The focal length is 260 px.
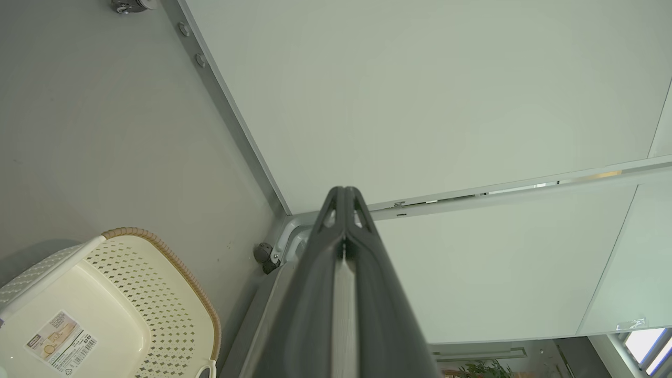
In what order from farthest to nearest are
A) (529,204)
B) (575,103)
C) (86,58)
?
(529,204)
(575,103)
(86,58)

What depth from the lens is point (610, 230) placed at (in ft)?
2.740

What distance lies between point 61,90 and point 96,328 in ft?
1.320

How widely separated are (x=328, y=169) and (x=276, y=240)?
329 mm

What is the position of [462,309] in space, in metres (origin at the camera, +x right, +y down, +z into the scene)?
(0.569, 0.582, 1.147)

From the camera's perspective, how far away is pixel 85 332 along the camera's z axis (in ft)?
1.251

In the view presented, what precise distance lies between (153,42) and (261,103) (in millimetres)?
287

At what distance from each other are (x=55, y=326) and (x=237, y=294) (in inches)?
16.65

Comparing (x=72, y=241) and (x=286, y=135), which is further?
(x=286, y=135)

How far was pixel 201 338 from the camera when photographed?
1.485 feet

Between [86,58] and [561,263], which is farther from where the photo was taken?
[561,263]

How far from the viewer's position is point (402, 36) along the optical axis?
0.615 meters

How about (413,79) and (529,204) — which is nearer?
(413,79)

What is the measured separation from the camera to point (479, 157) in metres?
0.755

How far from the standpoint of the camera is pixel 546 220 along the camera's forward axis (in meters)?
0.845

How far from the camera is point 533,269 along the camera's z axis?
0.968m

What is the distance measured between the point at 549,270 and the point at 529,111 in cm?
68.0

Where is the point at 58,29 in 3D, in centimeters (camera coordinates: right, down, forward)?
(-48.4, -26.2, 41.2)

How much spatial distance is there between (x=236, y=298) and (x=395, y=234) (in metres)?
0.570

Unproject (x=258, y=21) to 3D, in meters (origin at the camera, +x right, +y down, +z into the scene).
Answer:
(-0.196, -0.397, 0.633)

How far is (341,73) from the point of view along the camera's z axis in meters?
0.678

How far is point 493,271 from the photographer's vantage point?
39.37 inches

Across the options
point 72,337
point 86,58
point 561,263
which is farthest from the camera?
point 561,263
